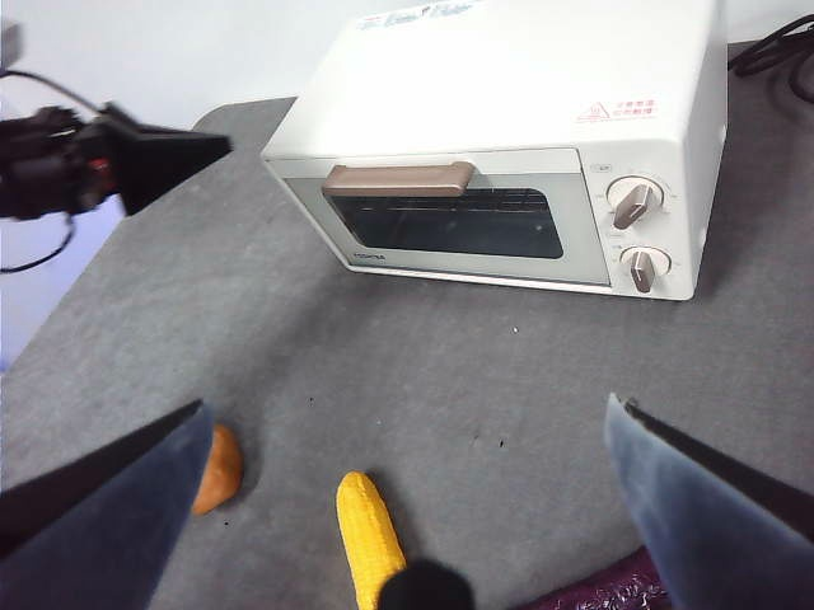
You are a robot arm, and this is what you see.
Could you estimate how far the corn cob is from the fingertips of the gripper? Answer in cm. No need to be exact. Just the number.
36
Estimate how much forward motion is left before the fingertips draw even with the handle @ [425, 181]. Answer in cm. No need to be exact. Just the number.
32
